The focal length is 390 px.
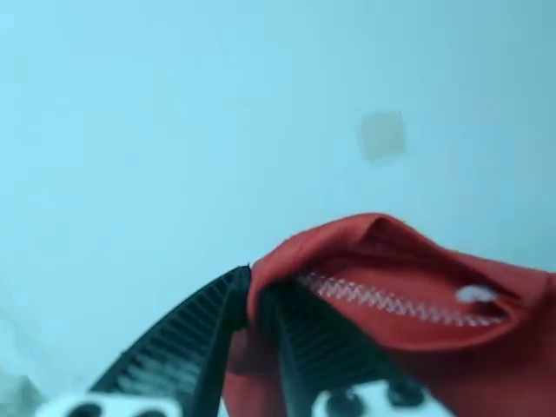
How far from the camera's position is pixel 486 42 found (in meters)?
0.522

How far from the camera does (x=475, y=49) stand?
52.4 cm

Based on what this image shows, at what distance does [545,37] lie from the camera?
1.709 ft

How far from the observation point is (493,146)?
0.546 meters

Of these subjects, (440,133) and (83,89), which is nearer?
(83,89)

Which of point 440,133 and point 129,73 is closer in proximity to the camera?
point 129,73

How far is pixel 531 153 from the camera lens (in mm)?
550

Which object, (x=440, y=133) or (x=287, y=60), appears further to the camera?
(x=440, y=133)

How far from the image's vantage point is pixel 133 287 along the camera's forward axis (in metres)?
0.527

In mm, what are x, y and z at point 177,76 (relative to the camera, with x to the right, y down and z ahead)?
(-125, -168, 494)

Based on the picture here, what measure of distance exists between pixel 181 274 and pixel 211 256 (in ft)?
0.153

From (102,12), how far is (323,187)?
1.140 feet

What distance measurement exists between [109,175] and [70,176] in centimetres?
4.8

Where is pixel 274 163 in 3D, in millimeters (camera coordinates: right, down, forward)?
(-3, -62, 526)

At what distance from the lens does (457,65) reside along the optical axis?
1.730ft

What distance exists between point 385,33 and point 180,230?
37.0 cm

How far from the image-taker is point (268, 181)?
52.9 centimetres
